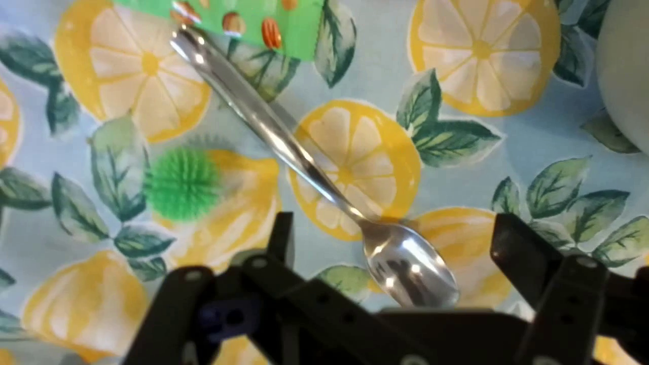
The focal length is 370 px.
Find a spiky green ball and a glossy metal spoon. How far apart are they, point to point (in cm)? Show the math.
Spiky green ball: pixel (181, 183), depth ≈ 21.0 cm
Glossy metal spoon: pixel (315, 175), depth ≈ 20.6 cm
Difference across the image ≈ 7.6 cm
Depth difference = 21.0 - 20.6 = 0.4 cm
Distance = sqrt(difference across the image^2 + depth difference^2) = sqrt(7.6^2 + 0.4^2) = 7.6 cm
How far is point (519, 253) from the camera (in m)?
0.139
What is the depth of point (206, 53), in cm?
19.0
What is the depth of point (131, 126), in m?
0.201
